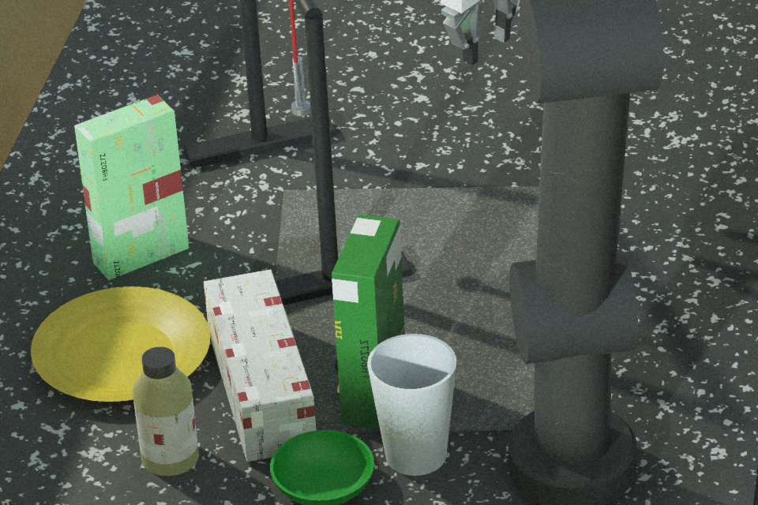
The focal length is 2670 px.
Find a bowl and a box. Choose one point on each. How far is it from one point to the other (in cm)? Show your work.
Bowl: at (322, 467), depth ≈ 244.8 cm
Box: at (133, 186), depth ≈ 264.0 cm
Gap across the image ≈ 32.5 cm
Depth gap = 264.0 - 244.8 = 19.2 cm
Total distance = √(gap across the image² + depth gap²) = √(32.5² + 19.2²) = 37.7 cm
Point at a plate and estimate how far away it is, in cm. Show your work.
Location: (115, 340)
Edges: (40, 375), (197, 309)
Size in the image = √((197 - 40)² + (375 - 309)²) = 170 px
Real size ≈ 17.0 cm
Depth = focal length × real size / size in the image = 2670 × 17.0 / 170 = 267.0 cm
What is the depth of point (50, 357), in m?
2.575
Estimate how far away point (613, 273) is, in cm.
226.7
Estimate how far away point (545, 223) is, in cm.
221.1
